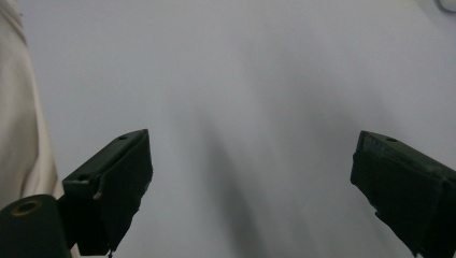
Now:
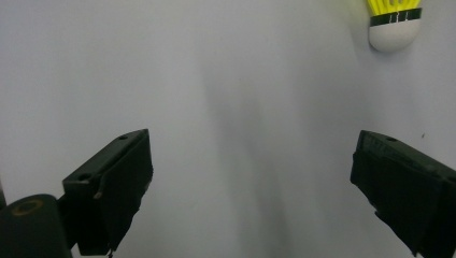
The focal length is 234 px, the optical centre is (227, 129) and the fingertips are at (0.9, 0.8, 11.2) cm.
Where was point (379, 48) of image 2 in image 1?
[453, 10]
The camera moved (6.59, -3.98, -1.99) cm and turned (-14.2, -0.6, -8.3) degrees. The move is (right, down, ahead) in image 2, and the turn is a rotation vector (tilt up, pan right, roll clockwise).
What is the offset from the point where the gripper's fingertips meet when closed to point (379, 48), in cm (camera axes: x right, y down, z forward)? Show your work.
In image 1: (453, 10)
Lens distortion: small
With the camera's turn undone = (453, 10) rotated by (14.2, 0.6, 8.3) degrees = (517, -34)
Shift in x = 517 - 379 = 138 px
Pixels from centre = 517 - 227 = 290 px
Depth = (focal length * move right - pixels from centre * move ahead) / shift = (234 * 6.59 - 290 * (-1.99)) / 138 = (1542.06 - (-577.1)) / 138 = 2119.16 / 138 = 15.4 cm
Right of the camera = (x - centre x) * depth / focal length = (379 - 227) * 15.4 / 234 = 10.0 cm
Down from the camera = (y - centre y) * depth / focal length = (48 - 129) * 15.4 / 234 = -5.3 cm
Offset = (right, down, depth) - fingertips = (10.0, -5.3, 15.4) - (0.9, 0.8, 11.2) = (9.1, -6.1, 4.2) cm
If I closed now, would that point be between the fingertips? no
